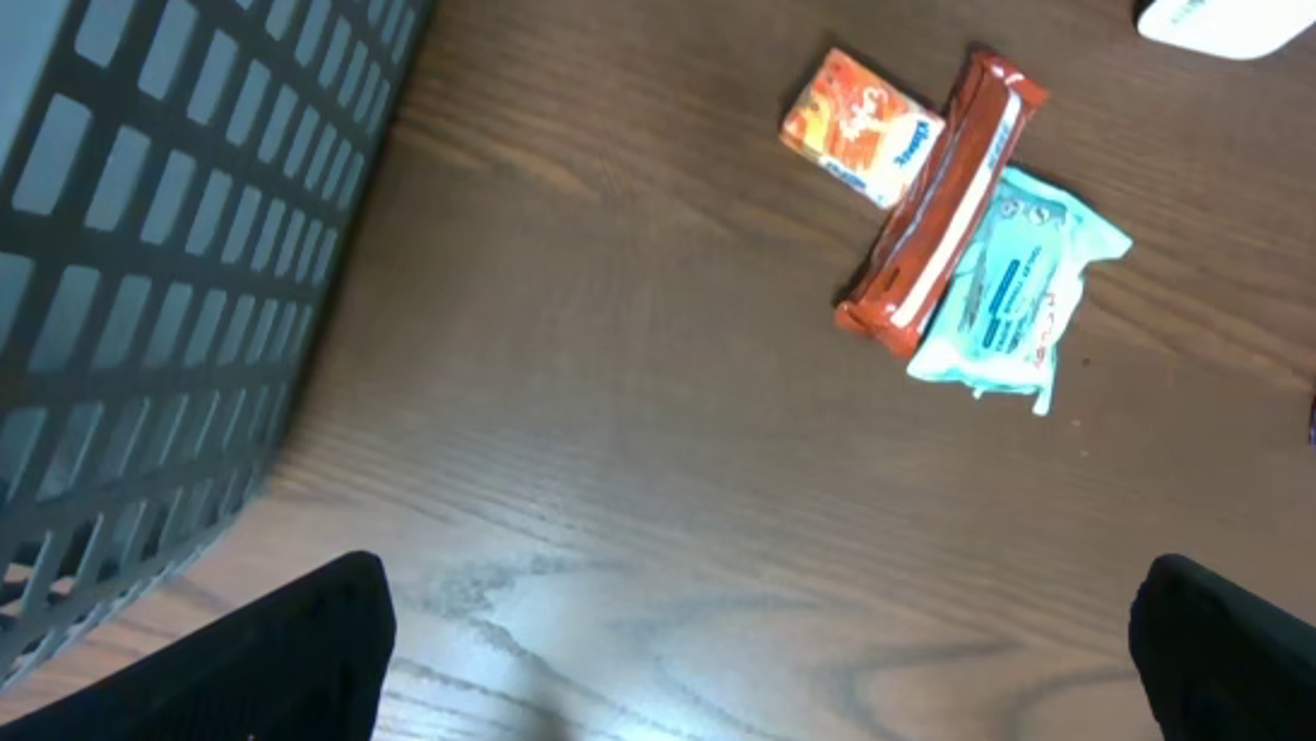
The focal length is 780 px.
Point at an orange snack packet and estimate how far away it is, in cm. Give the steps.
Position in the image: (888, 306)
Edges: (873, 335), (1014, 66)
Size in the image = √((1014 − 873)² + (335 − 66)²) = 304 px
True size ≈ 17.2 cm
Distance = focal length × true size ÷ size in the image = 780 × 17.2 ÷ 304 = 44.1 cm
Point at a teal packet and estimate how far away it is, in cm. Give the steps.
Position in the image: (1018, 280)
Edges: (977, 394), (1072, 196)
Size in the image = √((1072 − 977)² + (394 − 196)²) = 220 px
True size ≈ 11.8 cm
Distance = focal length × true size ÷ size in the image = 780 × 11.8 ÷ 220 = 41.8 cm
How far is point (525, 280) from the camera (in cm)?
41.5
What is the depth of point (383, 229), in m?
0.41
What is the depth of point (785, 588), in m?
0.42
